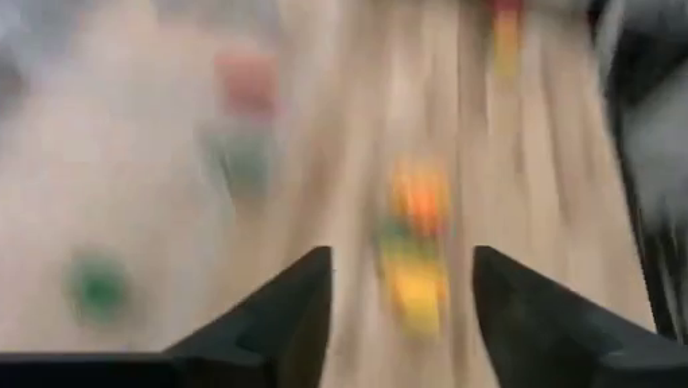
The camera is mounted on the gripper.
<question>How far off is the spot at pixel (x=162, y=212) from whoever took this picture?</question>
<answer>About 0.42 m.</answer>
<question>So which is further, the spot at pixel (x=388, y=89) or the spot at pixel (x=331, y=209)?</question>
<answer>The spot at pixel (x=388, y=89).</answer>
<question>Estimate how far from the lens the spot at pixel (x=618, y=294) is.</question>
<answer>About 0.45 m.</answer>
<question>distance camera the spot at pixel (x=615, y=227)</question>
<answer>About 0.50 m.</answer>
<question>Find the real distance, not the image one, between the spot at pixel (x=618, y=294) and the spot at pixel (x=388, y=89).</question>
<answer>About 0.36 m.</answer>
<question>Depth reading at the spot at pixel (x=156, y=128)?</question>
<answer>About 0.47 m.</answer>
<question>Need depth of the spot at pixel (x=247, y=27) from the camera.</question>
<answer>About 0.57 m.</answer>
